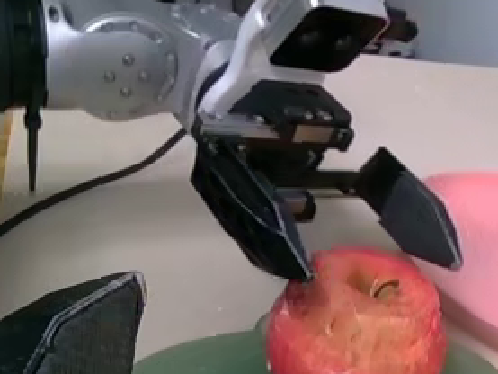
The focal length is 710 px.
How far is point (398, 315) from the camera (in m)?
0.286
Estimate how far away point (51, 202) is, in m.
0.400
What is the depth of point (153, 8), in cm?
32.6
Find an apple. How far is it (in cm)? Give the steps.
Position in the image: (356, 338)
Edges: (266, 340), (444, 340)
Size in the image = 444 - 266 = 178 px
Real size ~ 7.6 cm
Distance = focal length * real size / size in the image = 710 * 7.6 / 178 = 30.3 cm
